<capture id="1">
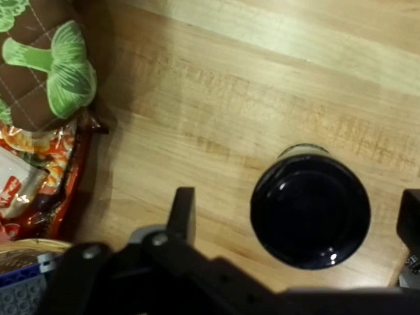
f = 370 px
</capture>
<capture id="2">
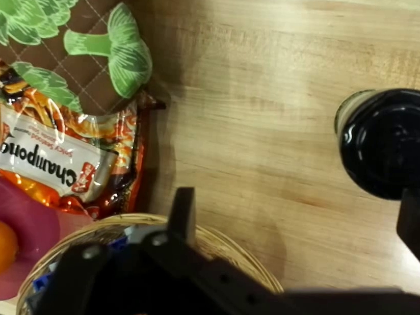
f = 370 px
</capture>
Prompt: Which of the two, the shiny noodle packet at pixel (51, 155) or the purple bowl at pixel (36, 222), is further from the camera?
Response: the purple bowl

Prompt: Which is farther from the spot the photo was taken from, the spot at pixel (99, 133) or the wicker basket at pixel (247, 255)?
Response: the spot at pixel (99, 133)

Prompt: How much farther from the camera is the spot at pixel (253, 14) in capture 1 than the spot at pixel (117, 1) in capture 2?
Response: 3.9 cm

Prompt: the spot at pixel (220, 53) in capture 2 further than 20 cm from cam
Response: yes

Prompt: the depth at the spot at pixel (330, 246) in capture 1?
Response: approx. 15.7 cm

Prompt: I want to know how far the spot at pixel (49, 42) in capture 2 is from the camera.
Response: approx. 25.2 cm

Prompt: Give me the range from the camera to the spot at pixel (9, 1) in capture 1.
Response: approx. 23.0 cm

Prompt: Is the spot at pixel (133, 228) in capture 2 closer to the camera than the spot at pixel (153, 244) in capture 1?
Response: no

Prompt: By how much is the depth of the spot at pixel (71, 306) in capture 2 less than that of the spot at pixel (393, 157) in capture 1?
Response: 17.3 cm

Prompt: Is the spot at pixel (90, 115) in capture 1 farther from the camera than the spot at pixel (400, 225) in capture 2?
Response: yes

